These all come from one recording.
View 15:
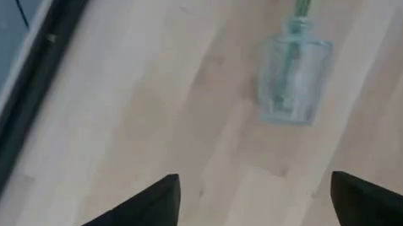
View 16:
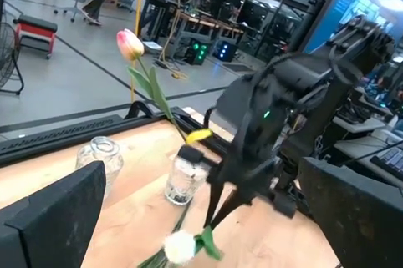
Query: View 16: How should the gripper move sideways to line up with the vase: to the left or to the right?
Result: Left
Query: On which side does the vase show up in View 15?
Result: Right
